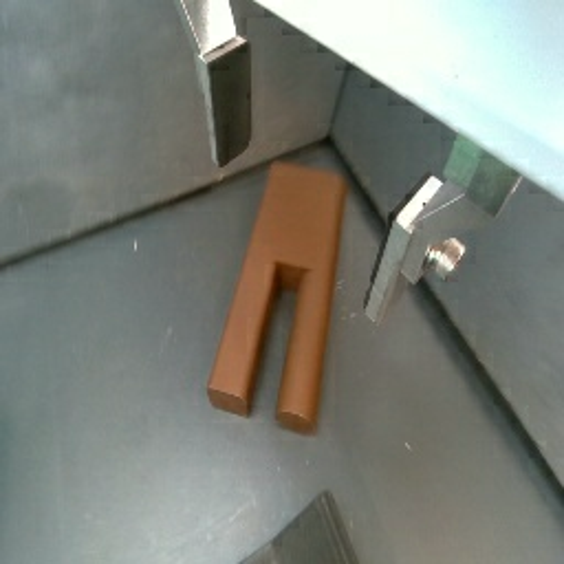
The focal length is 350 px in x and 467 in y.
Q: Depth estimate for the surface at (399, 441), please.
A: 0.202 metres.
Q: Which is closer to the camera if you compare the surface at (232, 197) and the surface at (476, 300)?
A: The surface at (476, 300).
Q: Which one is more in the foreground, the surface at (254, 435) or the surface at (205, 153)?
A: The surface at (254, 435).
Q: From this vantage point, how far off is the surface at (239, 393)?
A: 0.191 metres.
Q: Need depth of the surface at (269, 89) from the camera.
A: 0.294 metres.
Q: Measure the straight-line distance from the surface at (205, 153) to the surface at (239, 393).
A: 0.163 metres.
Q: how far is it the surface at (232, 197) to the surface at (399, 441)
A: 0.191 metres.
